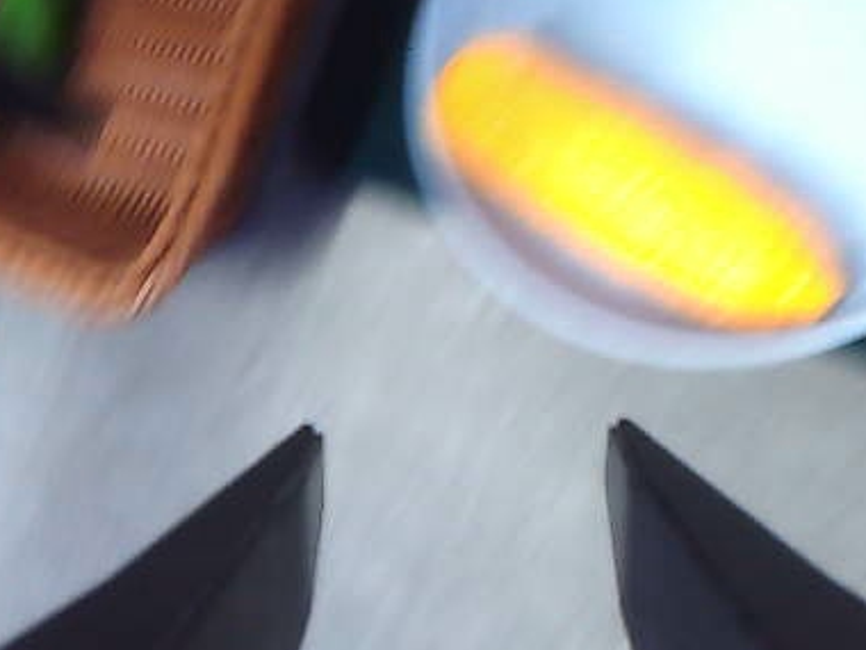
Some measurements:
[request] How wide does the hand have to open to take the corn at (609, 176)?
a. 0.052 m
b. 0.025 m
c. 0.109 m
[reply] a
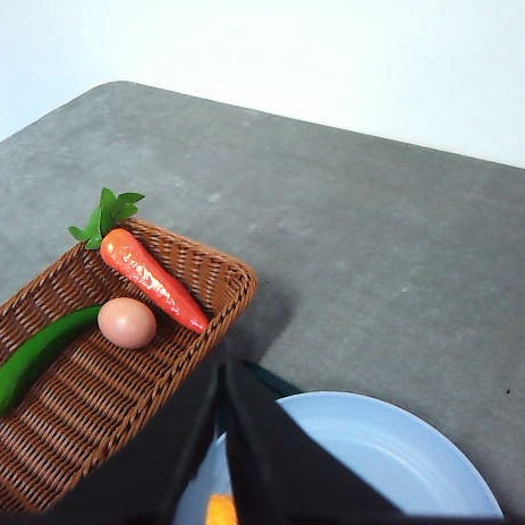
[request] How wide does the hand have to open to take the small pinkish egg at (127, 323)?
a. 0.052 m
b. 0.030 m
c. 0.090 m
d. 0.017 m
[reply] a
